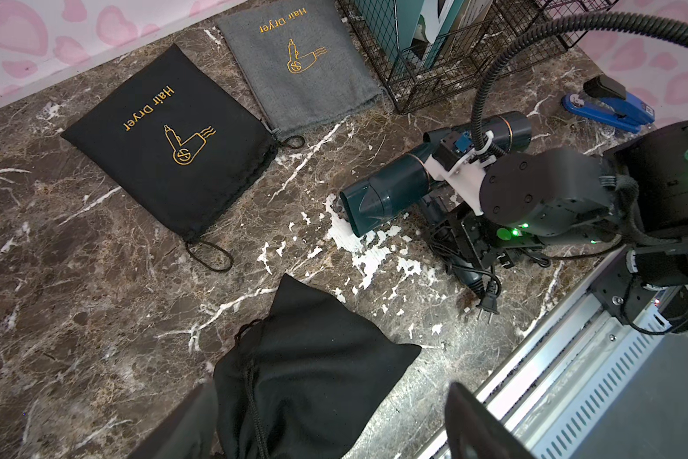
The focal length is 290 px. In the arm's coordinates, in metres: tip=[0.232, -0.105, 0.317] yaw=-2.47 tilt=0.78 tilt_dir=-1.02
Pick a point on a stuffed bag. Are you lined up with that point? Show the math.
Stuffed bag: at (309, 354)
Where the gripper would land if lowered straight down: (301, 349)
Error right in the image ≈ 0.008 m
Error up in the image ≈ -0.005 m
Image right, in the arm's axes = (cos(yaw), sin(yaw)) = (cos(-2.47), sin(-2.47)) = (-0.783, -0.622)
Image up, in the arm's axes = (-sin(yaw), cos(yaw)) = (0.622, -0.783)
Move = error right × image right + error up × image up = 0.008 × (-0.783, -0.622) + (-0.005) × (0.622, -0.783) = (-0.009, -0.001) m
Goal = tip + move = (0.232, -0.105) + (-0.009, -0.001) = (0.223, -0.106) m
Distance to move = √((-0.009)² + (-0.001)²) = 0.009 m
Lined up (within 0.02 m)? 0.009 < 0.02, so yes
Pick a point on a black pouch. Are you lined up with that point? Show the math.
Black pouch: at (173, 150)
Where the gripper would land if lowered straight down: (301, 349)
Error right in the image ≈ -0.193 m
Error up in the image ≈ 0.254 m
Image right, in the arm's axes = (cos(yaw), sin(yaw)) = (cos(-2.47), sin(-2.47)) = (-0.783, -0.622)
Image up, in the arm's axes = (-sin(yaw), cos(yaw)) = (0.622, -0.783)
Move = error right × image right + error up × image up = -0.193 × (-0.783, -0.622) + 0.254 × (0.622, -0.783) = (0.309, -0.079) m
Goal = tip + move = (0.232, -0.105) + (0.309, -0.079) = (0.541, -0.184) m
Distance to move = √(0.309² + (-0.079)²) = 0.319 m
Lined up (within 0.02 m)? 0.319 ≥ 0.02, so no
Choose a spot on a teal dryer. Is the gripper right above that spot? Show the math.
Teal dryer: at (390, 190)
Where the gripper would land if lowered straight down: (301, 349)
Error right in the image ≈ 0.114 m
Error up in the image ≈ 0.185 m
Image right, in the arm's axes = (cos(yaw), sin(yaw)) = (cos(-2.47), sin(-2.47)) = (-0.783, -0.622)
Image up, in the arm's axes = (-sin(yaw), cos(yaw)) = (0.622, -0.783)
Move = error right × image right + error up × image up = 0.114 × (-0.783, -0.622) + 0.185 × (0.622, -0.783) = (0.026, -0.216) m
Goal = tip + move = (0.232, -0.105) + (0.026, -0.216) = (0.258, -0.321) m
Distance to move = √(0.026² + (-0.216)²) = 0.218 m
Lined up (within 0.02 m)? 0.218 ≥ 0.02, so no
